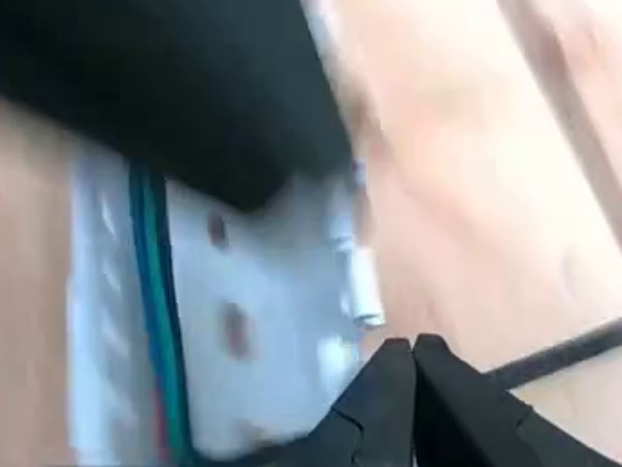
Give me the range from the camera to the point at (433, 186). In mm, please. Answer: I'd say 133 mm.
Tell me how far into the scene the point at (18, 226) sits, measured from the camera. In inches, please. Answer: Approximately 5.7 in.
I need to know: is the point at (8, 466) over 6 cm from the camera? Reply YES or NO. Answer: YES
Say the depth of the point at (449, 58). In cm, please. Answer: It's roughly 14.4 cm from the lens.
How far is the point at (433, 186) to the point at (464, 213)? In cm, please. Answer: It comes to 1.0 cm.
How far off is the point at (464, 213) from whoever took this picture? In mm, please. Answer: Depth: 129 mm.
